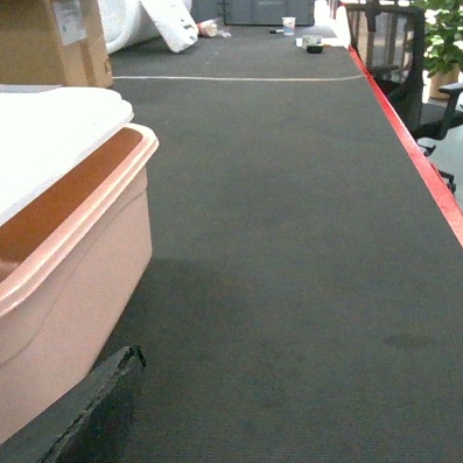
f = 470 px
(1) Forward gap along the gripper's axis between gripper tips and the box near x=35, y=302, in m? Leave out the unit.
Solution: 0.140
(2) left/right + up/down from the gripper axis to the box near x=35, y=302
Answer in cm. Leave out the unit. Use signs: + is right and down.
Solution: [-15.5, 8.9]
